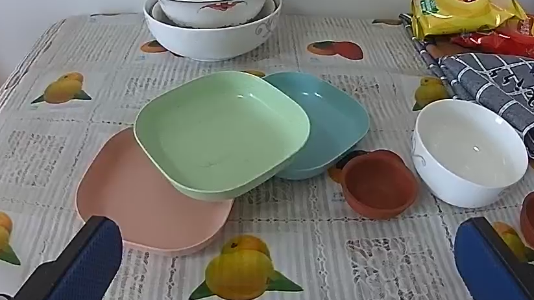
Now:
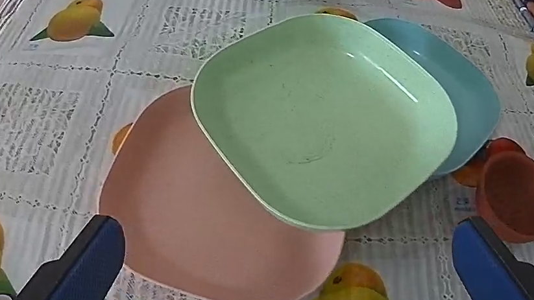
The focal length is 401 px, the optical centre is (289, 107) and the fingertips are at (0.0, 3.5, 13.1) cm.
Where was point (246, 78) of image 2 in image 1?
[173, 117]
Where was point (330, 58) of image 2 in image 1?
[230, 99]
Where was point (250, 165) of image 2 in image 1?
[174, 170]
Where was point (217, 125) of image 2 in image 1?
[153, 148]
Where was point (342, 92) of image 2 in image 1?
[237, 120]
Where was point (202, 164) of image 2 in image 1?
[148, 174]
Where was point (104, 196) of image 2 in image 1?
[79, 196]
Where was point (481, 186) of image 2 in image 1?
[343, 179]
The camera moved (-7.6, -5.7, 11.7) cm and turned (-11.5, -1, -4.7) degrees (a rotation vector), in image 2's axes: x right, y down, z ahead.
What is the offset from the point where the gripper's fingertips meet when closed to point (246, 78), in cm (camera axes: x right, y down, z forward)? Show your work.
Match in image 1: (173, 117)
Lens distortion: too large to triangulate
Depth by eye ≈ 25.6 cm
Right of the camera = (x − centre x) × depth / focal length = (246 − 289) × 25.6 / 401 = -2.7 cm
Down from the camera = (y − centre y) × depth / focal length = (78 − 107) × 25.6 / 401 = -1.9 cm
Offset = (right, down, depth) − fingertips = (-2.7, -1.9, 25.6) − (0.0, 3.5, 13.1) = (-2.7, -5.4, 12.5) cm
Would the fingertips close on that exact spot? no
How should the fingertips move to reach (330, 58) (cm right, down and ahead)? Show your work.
Match in image 1: (230, 99)
Lens distortion: small
Corrected for the turn = (230, 99) rotated by (11.5, 1, 4.7) degrees = (240, 13)
Parallax in x = 240 − 330 = -90 px
Pixels from centre = 240 − 289 = -49 px
Depth = (focal length × move right − pixels from centre × move ahead) / parallax = (401 × (-7.6) − (-49) × 11.7) / (-90) = (-3047.6 − (-573.3)) / (-90) = -2474.3 / (-90) = 27.5 cm
Right of the camera = (x − centre x) × depth / focal length = (330 − 289) × 27.5 / 401 = 2.8 cm
Down from the camera = (y − centre y) × depth / focal length = (58 − 107) × 27.5 / 401 = -3.4 cm
Offset = (right, down, depth) − fingertips = (2.8, -3.4, 27.5) − (0.0, 3.5, 13.1) = (2.8, -6.9, 14.4) cm
Would the fingertips close on that exact spot? no
